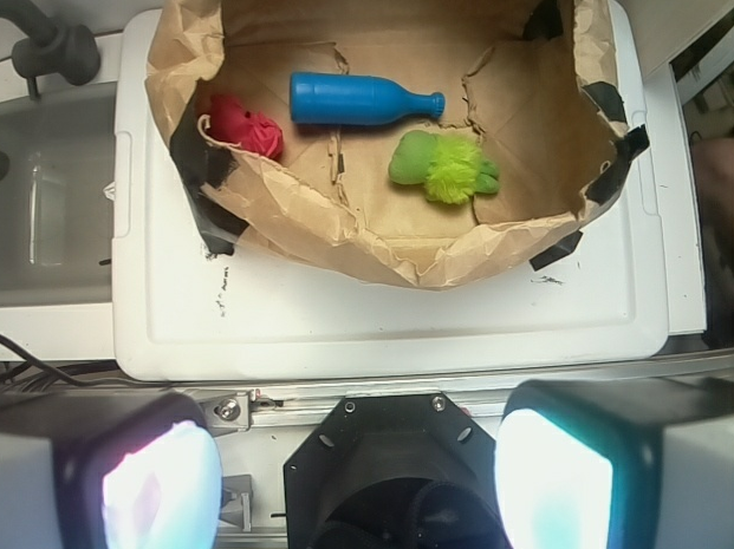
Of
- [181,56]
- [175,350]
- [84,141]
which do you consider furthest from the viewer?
[84,141]

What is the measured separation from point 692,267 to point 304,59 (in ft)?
1.119

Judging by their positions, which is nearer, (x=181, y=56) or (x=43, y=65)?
(x=181, y=56)

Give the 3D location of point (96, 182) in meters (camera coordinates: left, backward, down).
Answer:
(0.268, -0.361, -0.092)

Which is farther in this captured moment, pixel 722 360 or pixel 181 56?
pixel 722 360

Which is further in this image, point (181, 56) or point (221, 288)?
point (221, 288)

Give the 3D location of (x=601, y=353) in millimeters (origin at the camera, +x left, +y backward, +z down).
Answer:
(-172, -285, 58)

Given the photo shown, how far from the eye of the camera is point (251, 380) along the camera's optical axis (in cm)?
27.9

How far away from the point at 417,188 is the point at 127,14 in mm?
290

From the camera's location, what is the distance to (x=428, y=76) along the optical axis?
30.2 cm

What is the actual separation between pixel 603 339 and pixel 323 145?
0.826ft

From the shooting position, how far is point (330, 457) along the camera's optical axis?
258 millimetres

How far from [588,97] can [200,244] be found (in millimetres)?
257

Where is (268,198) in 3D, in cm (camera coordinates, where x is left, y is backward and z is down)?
(4.2, -16.5, -3.2)

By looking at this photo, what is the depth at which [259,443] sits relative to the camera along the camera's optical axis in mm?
273

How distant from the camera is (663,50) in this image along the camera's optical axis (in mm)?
275

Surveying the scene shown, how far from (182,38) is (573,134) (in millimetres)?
256

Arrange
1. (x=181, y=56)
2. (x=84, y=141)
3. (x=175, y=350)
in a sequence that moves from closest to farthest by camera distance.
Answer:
(x=181, y=56) < (x=175, y=350) < (x=84, y=141)

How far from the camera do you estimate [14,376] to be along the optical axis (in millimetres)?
292

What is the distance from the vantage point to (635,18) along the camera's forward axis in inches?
11.75

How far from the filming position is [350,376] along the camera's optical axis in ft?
0.920

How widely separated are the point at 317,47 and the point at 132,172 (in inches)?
6.83

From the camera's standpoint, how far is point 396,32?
0.301 metres
